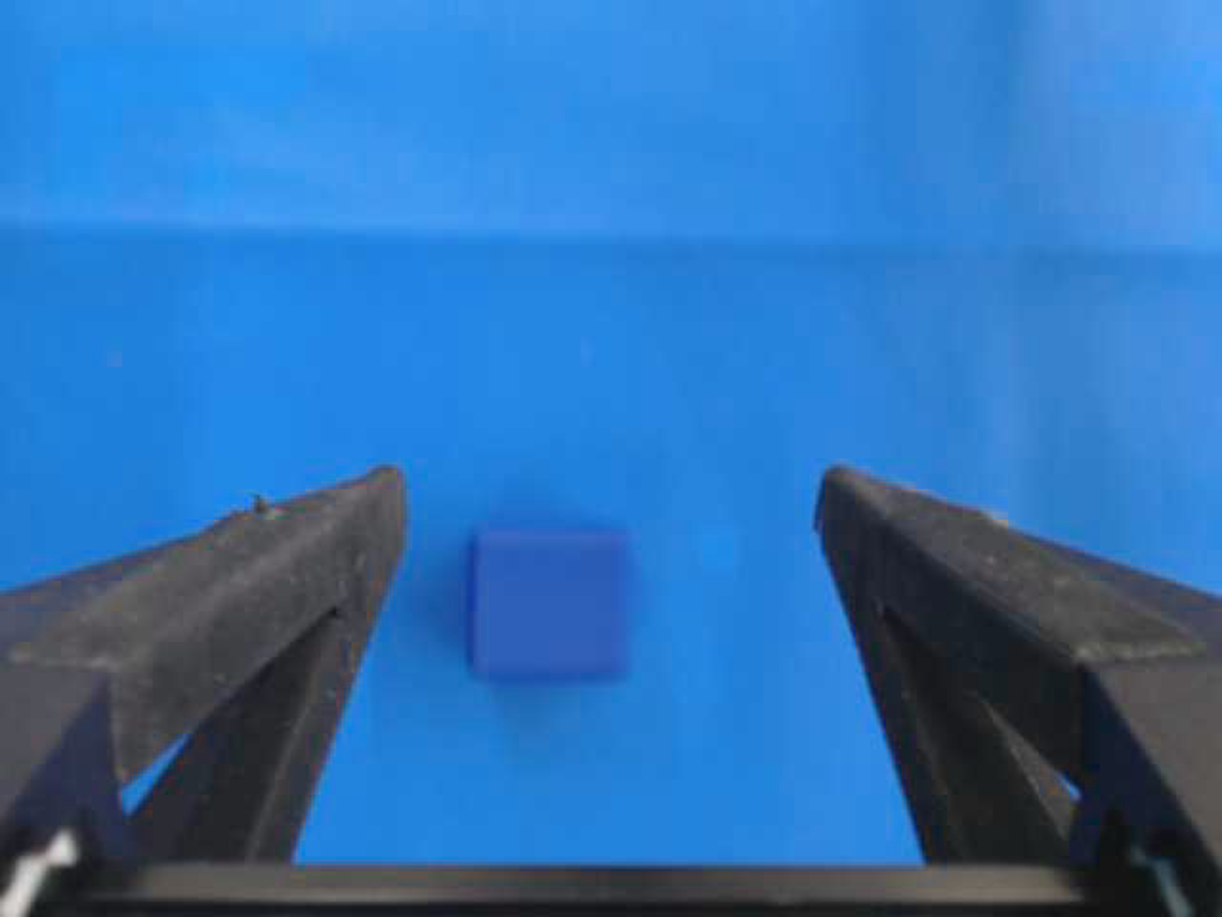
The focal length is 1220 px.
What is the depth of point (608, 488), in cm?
33.7
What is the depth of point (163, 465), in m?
0.333
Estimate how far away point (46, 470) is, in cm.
33.1
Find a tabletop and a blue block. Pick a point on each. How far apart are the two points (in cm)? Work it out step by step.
Tabletop: at (764, 287), depth ≈ 34.3 cm
Blue block: at (548, 602), depth ≈ 29.0 cm
Offset in the image plane ≈ 10.1 cm
Depth offset = 34.3 - 29.0 = 5.3 cm
Total distance = √(offset in the image plane² + depth offset²) = √(10.1² + 5.3²) = 11.4 cm
